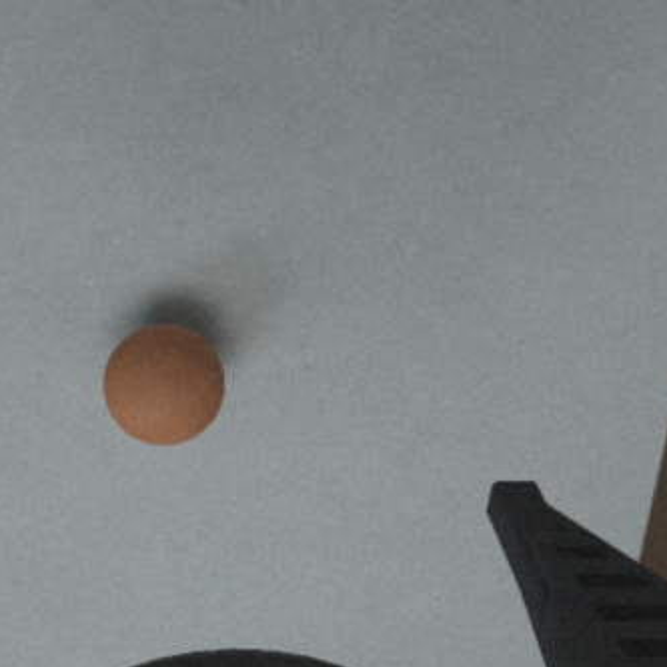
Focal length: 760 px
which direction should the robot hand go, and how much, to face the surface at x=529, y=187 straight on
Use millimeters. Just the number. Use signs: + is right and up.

96, 18

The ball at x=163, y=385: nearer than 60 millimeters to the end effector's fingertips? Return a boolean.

false

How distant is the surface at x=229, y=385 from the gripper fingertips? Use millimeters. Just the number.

134

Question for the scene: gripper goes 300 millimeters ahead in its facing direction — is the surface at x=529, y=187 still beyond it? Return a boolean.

false

